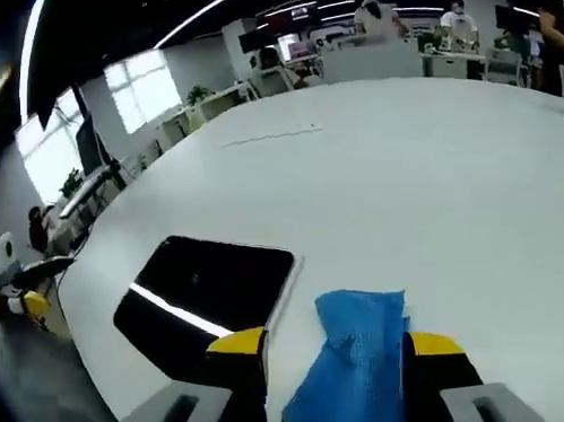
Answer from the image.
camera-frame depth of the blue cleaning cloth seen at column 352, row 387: 9.9 cm
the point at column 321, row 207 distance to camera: 27.1 cm
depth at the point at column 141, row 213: 45.9 cm
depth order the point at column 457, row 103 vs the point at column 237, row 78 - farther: The point at column 237, row 78
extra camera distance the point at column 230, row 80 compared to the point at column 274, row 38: 181.9 cm
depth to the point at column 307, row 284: 19.4 cm
